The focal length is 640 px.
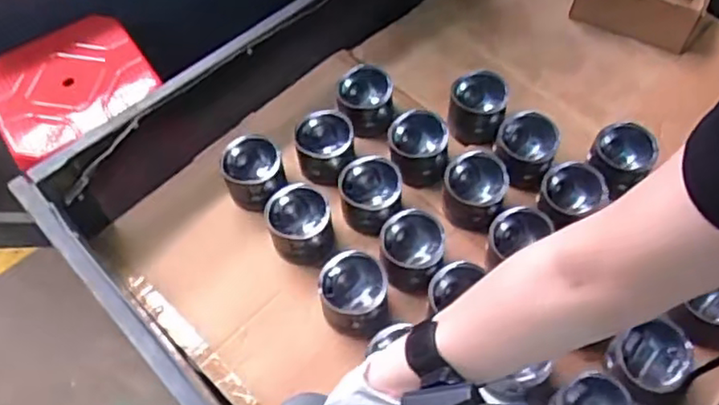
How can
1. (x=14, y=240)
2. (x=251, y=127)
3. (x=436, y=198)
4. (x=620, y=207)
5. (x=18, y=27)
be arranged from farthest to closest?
(x=18, y=27), (x=251, y=127), (x=436, y=198), (x=14, y=240), (x=620, y=207)

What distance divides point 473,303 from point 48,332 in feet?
3.903

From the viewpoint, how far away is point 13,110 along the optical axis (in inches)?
43.79

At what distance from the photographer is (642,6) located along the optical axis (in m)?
1.021

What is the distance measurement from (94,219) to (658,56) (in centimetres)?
90.1

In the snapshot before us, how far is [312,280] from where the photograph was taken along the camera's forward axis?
0.939m

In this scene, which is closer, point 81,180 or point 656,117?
point 81,180

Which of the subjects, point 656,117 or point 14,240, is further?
point 656,117

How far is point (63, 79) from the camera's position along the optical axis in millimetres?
1160

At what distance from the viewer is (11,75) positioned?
3.837 ft

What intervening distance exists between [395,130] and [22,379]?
100.2cm

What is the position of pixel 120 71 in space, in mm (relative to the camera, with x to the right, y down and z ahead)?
(-437, -241, 1174)

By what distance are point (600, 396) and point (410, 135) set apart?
42.4cm

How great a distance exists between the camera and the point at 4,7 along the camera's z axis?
116.8 cm

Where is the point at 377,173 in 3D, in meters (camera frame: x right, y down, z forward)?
(0.025, -0.039, 0.880)

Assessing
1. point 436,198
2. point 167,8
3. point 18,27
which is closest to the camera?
point 436,198

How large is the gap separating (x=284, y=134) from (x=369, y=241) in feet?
0.846

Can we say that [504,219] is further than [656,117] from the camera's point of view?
No

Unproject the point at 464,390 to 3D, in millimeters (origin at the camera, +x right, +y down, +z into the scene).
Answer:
(83, 147, 501)

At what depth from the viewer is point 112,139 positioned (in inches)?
32.38

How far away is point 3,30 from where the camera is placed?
1.201 m

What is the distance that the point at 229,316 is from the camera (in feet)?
3.002

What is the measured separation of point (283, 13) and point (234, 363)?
0.491 m
